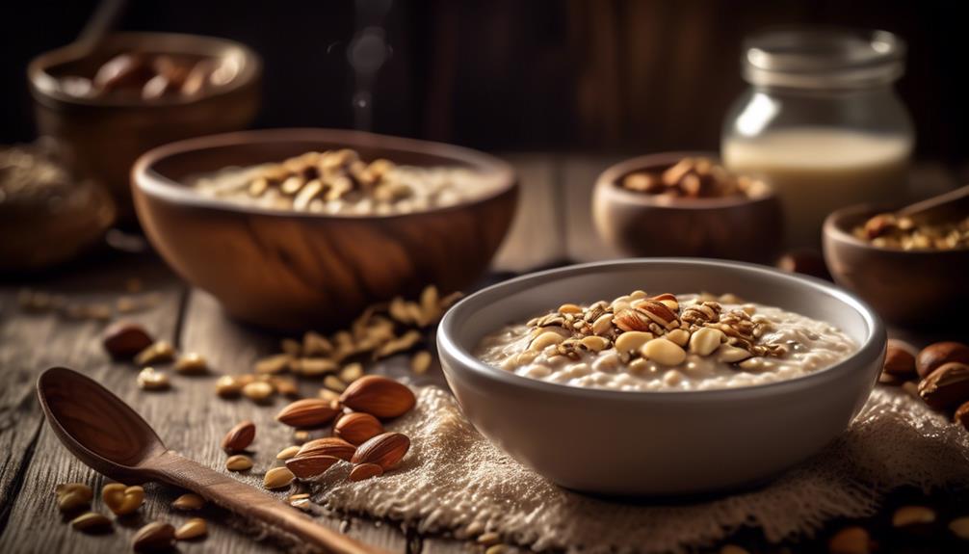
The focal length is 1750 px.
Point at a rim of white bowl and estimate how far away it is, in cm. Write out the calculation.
Position in the image: (673, 397)
Edge pixels: (437, 335), (882, 331)
Span in pixels = √((882 − 437)² + (335 − 331)²) = 445 px
Actual span ≈ 14.3 cm
Distance = focal length × actual span ÷ span in pixels = 1750 × 14.3 ÷ 445 = 56.2 cm
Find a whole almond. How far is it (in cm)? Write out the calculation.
Position in the image: (378, 396)
Edge pixels: (341, 394), (416, 400)
Span in pixels = √((416 − 341)² + (400 − 394)²) = 75 px
Actual span ≈ 2.7 cm
Distance = focal length × actual span ÷ span in pixels = 1750 × 2.7 ÷ 75 = 63.0 cm
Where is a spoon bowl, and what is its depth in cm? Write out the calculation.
Position in the image: (97, 425)
Edge pixels: (40, 376), (146, 480)
Span in pixels = √((146 − 40)² + (480 − 376)²) = 148 px
Actual span ≈ 5.1 cm
Distance = focal length × actual span ÷ span in pixels = 1750 × 5.1 ÷ 148 = 60.3 cm
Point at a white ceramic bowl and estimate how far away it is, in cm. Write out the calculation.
Position in the image: (669, 417)
Edge pixels: (449, 382), (871, 386)
Span in pixels = √((871 − 449)² + (386 − 382)²) = 422 px
Actual span ≈ 12.9 cm
Distance = focal length × actual span ÷ span in pixels = 1750 × 12.9 ÷ 422 = 53.5 cm
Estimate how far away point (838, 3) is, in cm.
103.8
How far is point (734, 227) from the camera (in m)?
0.757
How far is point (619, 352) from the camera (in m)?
0.553
